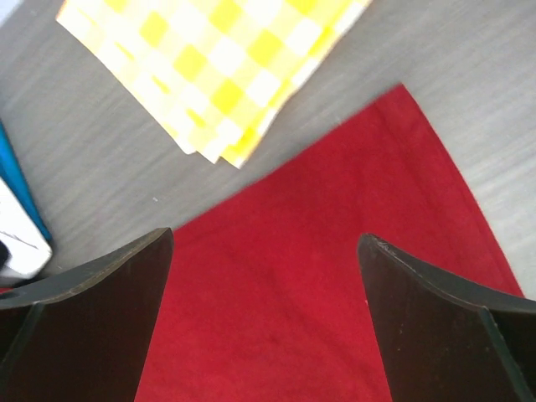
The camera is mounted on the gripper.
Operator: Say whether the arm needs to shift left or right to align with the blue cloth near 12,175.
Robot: The answer is left.
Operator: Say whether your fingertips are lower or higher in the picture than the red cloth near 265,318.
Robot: The fingertips are higher in the picture.
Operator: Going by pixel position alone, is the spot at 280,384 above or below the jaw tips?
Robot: The spot at 280,384 appears below the jaw tips in the 2D image.
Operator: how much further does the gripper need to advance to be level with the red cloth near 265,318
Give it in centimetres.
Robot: 3 cm.
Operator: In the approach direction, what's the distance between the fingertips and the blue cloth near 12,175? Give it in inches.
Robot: About 7 in, forward only.
